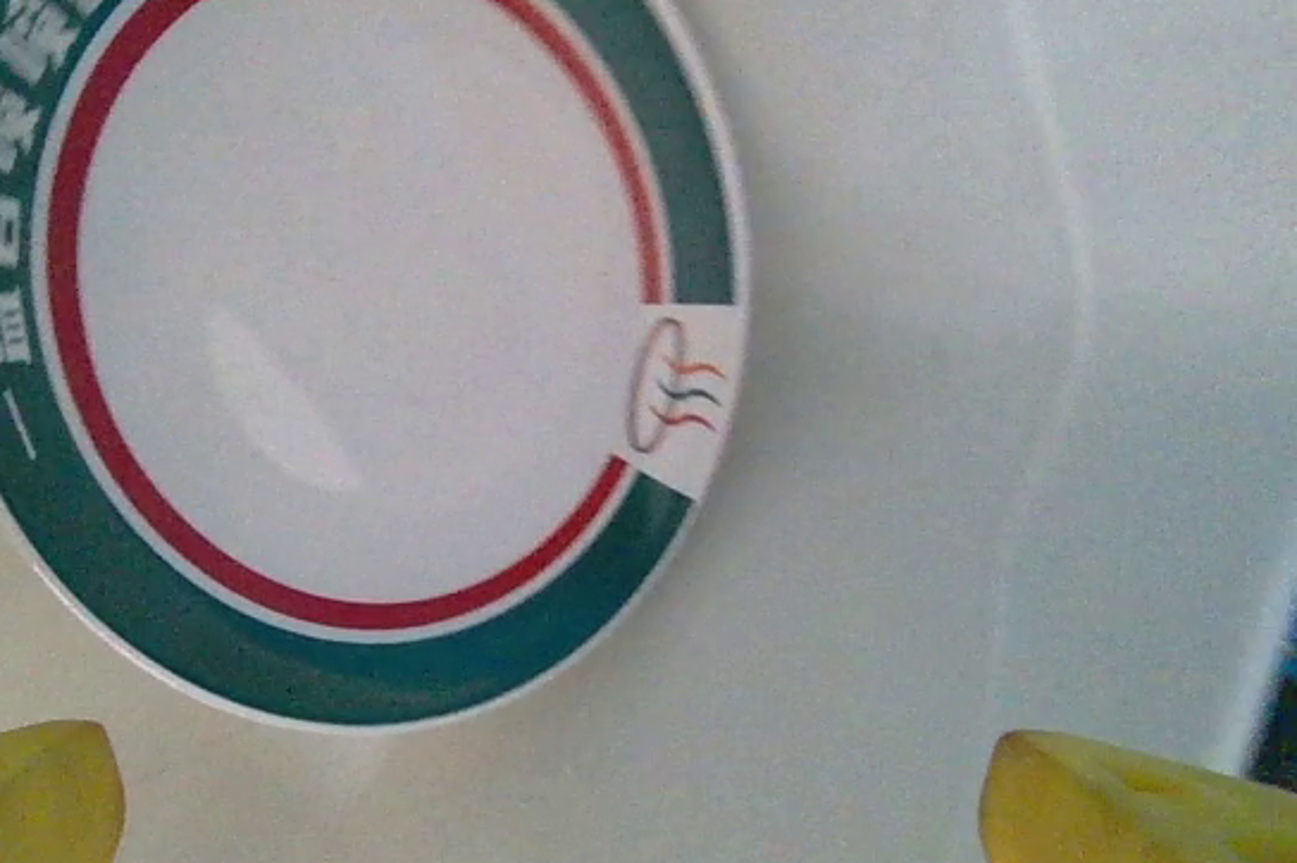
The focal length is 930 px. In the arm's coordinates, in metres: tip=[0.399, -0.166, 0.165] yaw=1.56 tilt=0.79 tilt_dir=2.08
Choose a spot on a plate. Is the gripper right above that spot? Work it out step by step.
Plate: at (334, 220)
Going straight down, the gripper lands at: (193, 583)
Gap right in the picture: about 0.035 m
Gap up in the picture: about 0.067 m
Picture right, in the arm's axes = (cos(yaw), sin(yaw)) = (cos(1.56), sin(1.56)) = (0.011, 1.000)
Picture up, in the arm's axes = (-sin(yaw), cos(yaw)) = (-1.000, 0.011)
Move = gap right * picture right + gap up * picture up = 0.035 * (0.011, 1.000) + 0.067 * (-1.000, 0.011) = (-0.067, 0.036) m
Goal = tip + move = (0.399, -0.166) + (-0.067, 0.036) = (0.332, -0.130) m
Distance to move = sqrt((-0.067)^2 + 0.036^2) = 0.076 m
Lined up (within 0.02 m)? 0.076 >= 0.02, so no
